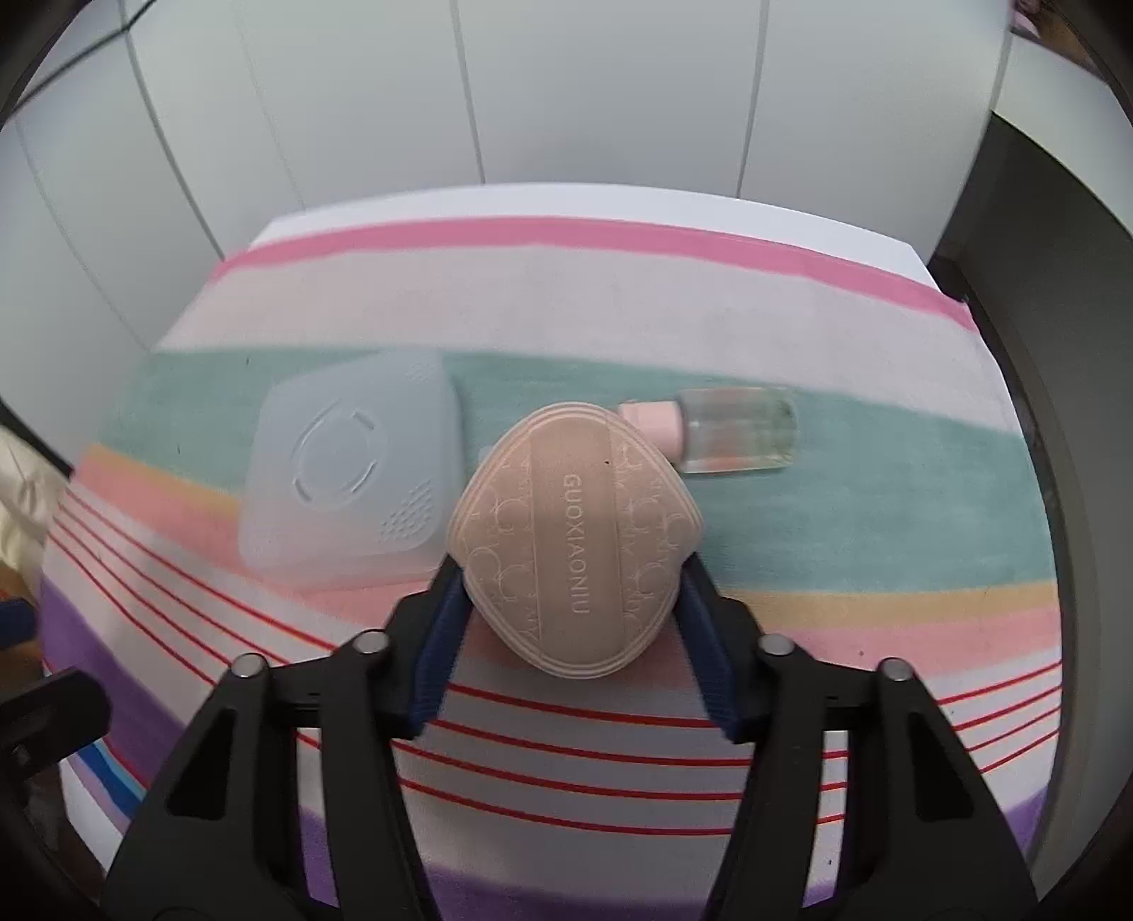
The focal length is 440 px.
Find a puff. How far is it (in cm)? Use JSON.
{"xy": [573, 538], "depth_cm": 10.5}
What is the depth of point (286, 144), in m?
0.619
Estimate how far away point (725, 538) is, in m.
0.134
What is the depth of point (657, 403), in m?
0.137
